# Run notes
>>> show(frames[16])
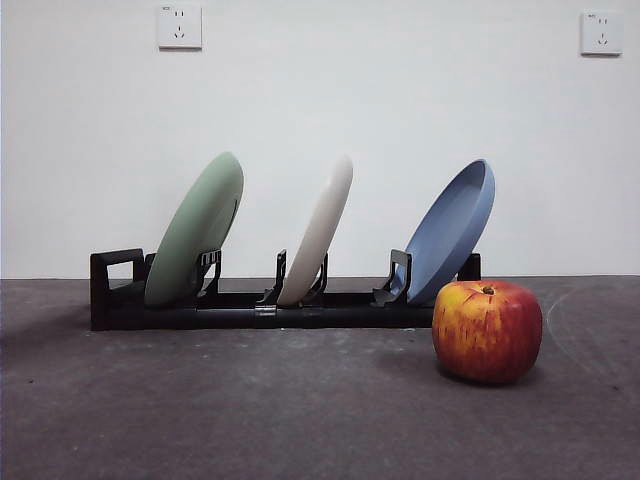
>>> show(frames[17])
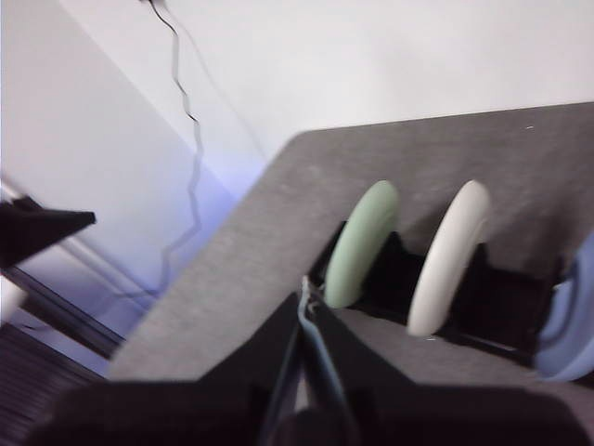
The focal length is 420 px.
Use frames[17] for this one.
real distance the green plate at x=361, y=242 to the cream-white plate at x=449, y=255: 5.4 inches
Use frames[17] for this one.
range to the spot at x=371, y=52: 33.3 inches
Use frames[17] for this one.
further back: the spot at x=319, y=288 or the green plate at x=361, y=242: the spot at x=319, y=288
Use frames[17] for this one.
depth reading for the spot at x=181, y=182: 58.6 inches
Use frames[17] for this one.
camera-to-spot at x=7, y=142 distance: 45.5 inches
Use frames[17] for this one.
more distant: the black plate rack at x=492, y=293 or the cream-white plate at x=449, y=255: the black plate rack
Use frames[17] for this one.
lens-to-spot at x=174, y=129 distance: 57.1 inches
